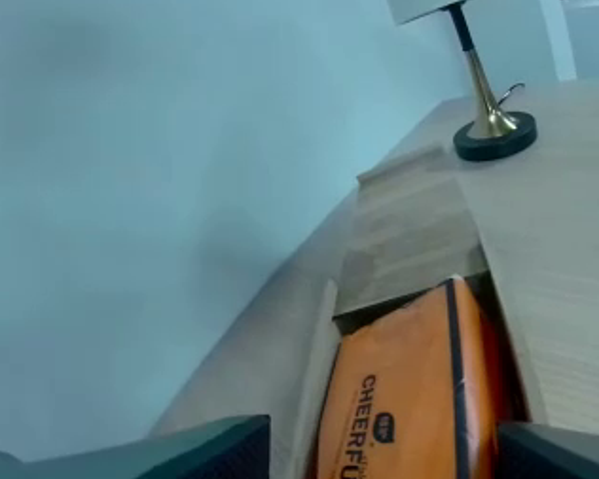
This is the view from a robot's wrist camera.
Query: Which one is less deep in the scene, the spot at pixel 150,231 or the spot at pixel 387,455?
[A] the spot at pixel 387,455 [B] the spot at pixel 150,231
Result: [A] the spot at pixel 387,455
Query: Estimate the camera's range to the spot at pixel 315,207.
[A] 216.2 cm [B] 50.5 cm [C] 447.3 cm [D] 104.5 cm
Result: [B] 50.5 cm
Query: Let me know the depth of the spot at pixel 425,167.
[A] 13.0 cm [B] 27.6 cm
Result: [B] 27.6 cm
Query: What depth would a depth sensor at the camera report for the spot at pixel 469,241?
[A] 7.4 cm [B] 3.5 cm [C] 15.7 cm
Result: [C] 15.7 cm
